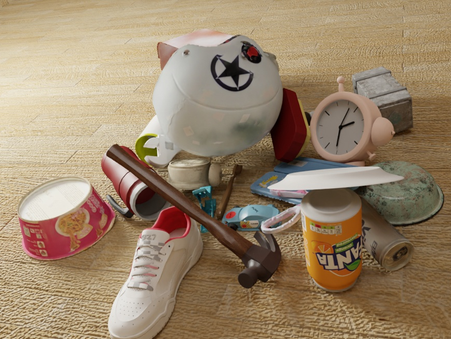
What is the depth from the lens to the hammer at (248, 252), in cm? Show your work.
Edge pixels: (118, 145), (260, 281)
Physical span across the line of sight ≈ 30.5 cm
Span in the image = √((260 - 118)² + (281 - 145)²) = 197 px
Focal length ≈ 470 px
Depth = focal length · physical span / span in the image = 470 · 30.5 / 197 = 72.8 cm
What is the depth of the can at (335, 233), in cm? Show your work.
Edge pixels: (332, 188), (334, 292)
Physical span across the line of sight ≈ 14.4 cm
Span in the image = √((334 - 332)² + (292 - 188)²) = 104 px
Depth = focal length · physical span / span in the image = 470 · 14.4 / 104 = 65.1 cm
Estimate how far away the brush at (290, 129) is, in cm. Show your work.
Edge pixels: (296, 93), (276, 159)
Physical span across the line of sight ≈ 13.7 cm
Span in the image = √((296 - 276)² + (159 - 93)²) = 69 px
Depth = focal length · physical span / span in the image = 470 · 13.7 / 69 = 93.3 cm
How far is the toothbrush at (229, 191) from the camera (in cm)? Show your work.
Edge pixels: (239, 164), (217, 219)
Physical span across the line of sight ≈ 11.4 cm
Span in the image = √((239 - 217)² + (219 - 164)²) = 59 px
Depth = focal length · physical span / span in the image = 470 · 11.4 / 59 = 90.8 cm
